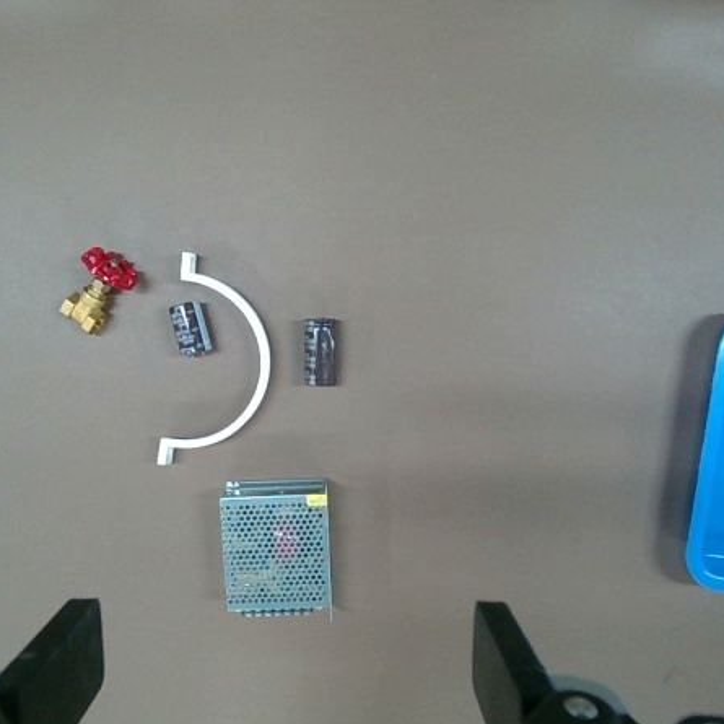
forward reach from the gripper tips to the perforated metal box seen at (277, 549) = 0.41 m
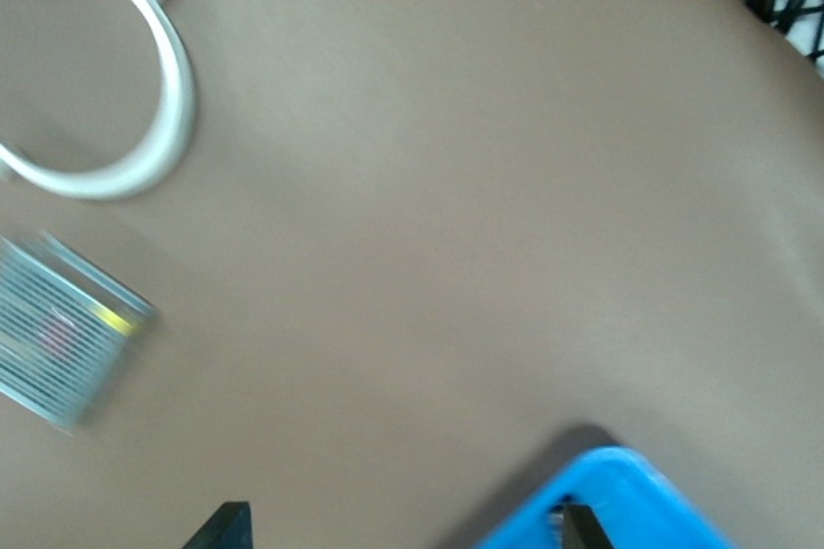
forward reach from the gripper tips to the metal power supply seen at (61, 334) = 0.25 m
